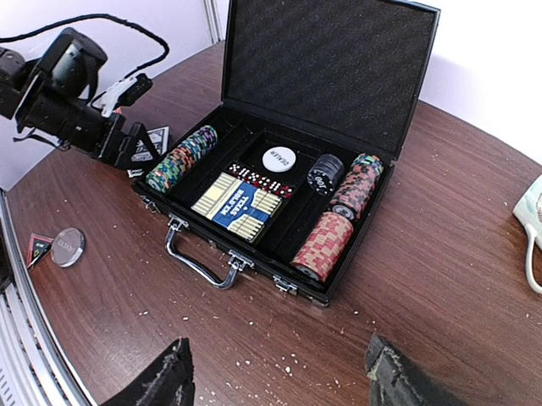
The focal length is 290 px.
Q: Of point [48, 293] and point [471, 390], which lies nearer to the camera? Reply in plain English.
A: Point [471, 390], it seems.
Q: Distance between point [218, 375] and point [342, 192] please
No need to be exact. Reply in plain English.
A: Looks like 9 in.
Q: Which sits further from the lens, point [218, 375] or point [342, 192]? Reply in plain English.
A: Point [342, 192] is further away.
